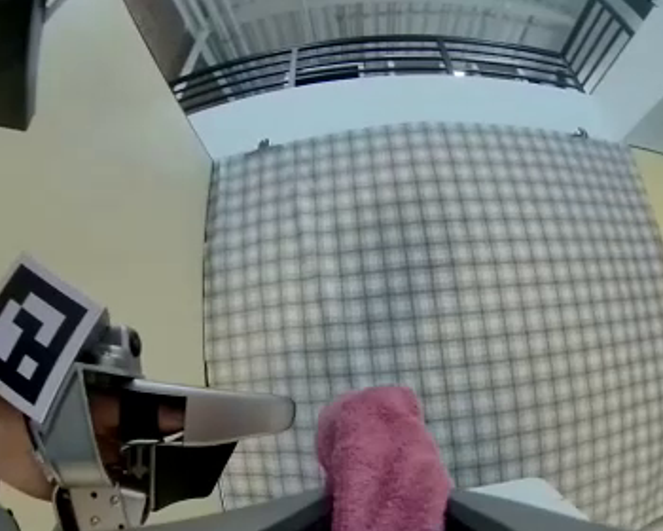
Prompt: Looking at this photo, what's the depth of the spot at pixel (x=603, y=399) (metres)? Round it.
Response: 0.49

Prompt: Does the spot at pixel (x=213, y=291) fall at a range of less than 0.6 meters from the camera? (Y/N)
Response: N

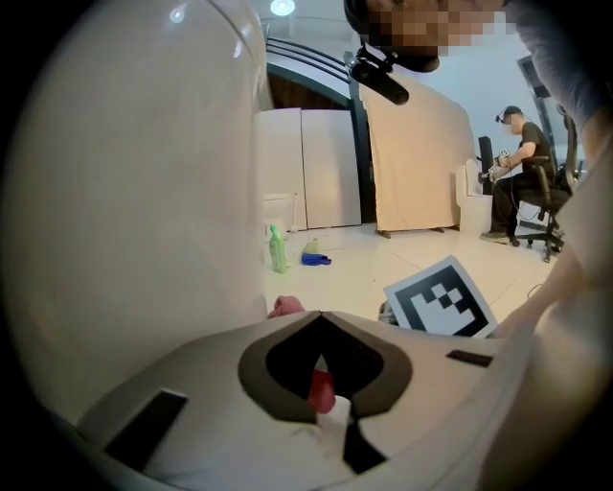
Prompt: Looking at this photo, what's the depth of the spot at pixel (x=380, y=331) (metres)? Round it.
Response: 0.07

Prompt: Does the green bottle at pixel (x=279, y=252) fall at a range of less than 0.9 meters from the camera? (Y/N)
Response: Y

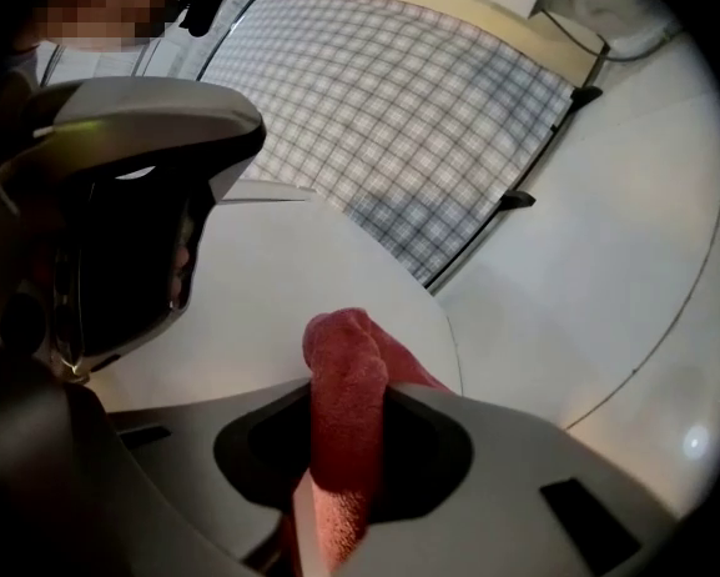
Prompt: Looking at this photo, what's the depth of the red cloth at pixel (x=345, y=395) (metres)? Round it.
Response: 0.08

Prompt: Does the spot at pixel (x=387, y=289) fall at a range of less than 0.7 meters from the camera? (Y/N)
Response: Y

